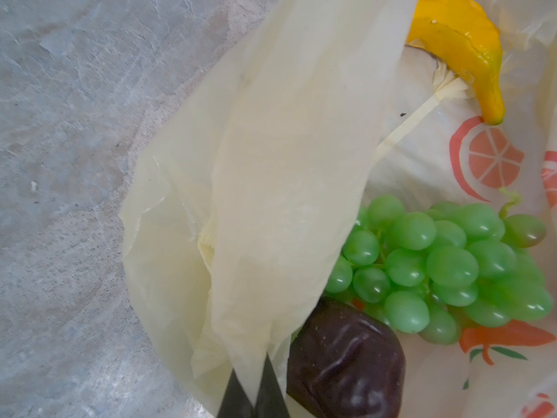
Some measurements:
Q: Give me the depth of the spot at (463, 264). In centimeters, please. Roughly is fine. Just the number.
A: 12
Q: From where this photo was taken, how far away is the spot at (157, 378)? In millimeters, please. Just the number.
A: 113
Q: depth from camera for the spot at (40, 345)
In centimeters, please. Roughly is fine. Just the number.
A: 10
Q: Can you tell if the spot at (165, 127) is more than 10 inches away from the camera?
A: No.
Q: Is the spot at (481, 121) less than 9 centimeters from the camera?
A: No.
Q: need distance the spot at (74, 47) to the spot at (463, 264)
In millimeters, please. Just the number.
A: 228
